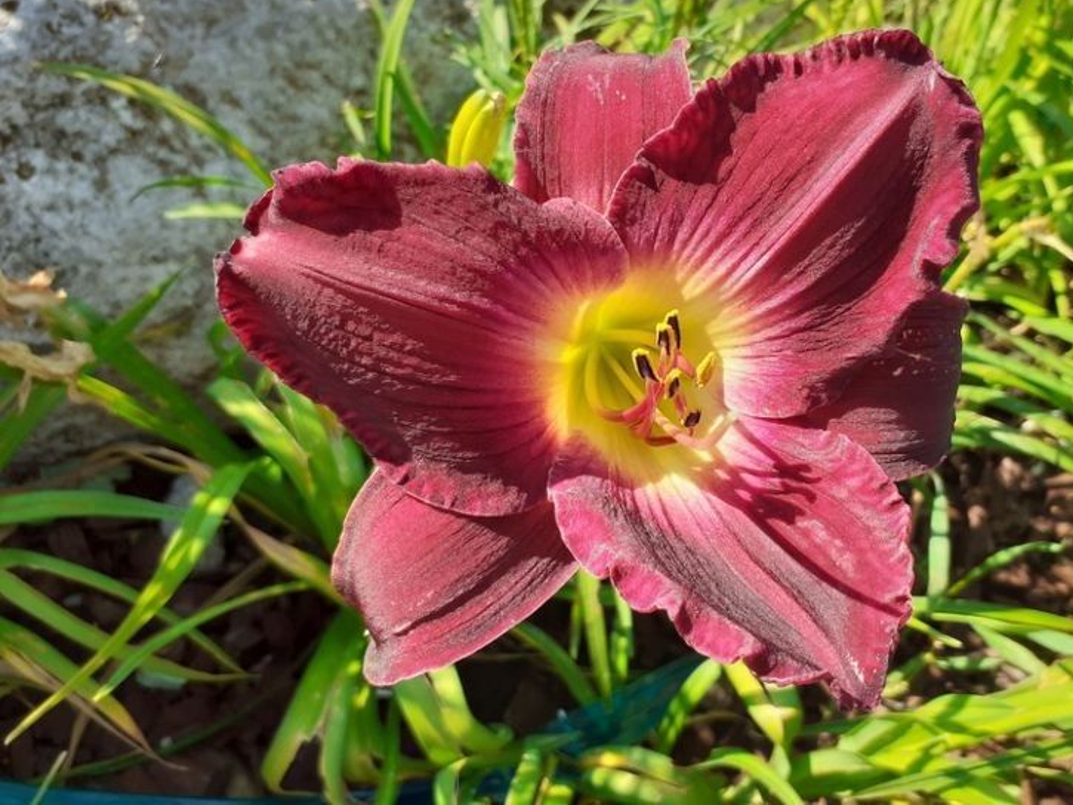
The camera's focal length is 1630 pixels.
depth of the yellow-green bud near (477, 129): 36 cm
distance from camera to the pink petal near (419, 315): 30 cm
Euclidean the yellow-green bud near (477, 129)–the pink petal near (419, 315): 7 cm
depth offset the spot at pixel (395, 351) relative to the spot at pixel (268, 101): -16 cm
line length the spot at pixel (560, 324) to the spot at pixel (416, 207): 4 cm
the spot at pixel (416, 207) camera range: 30 cm
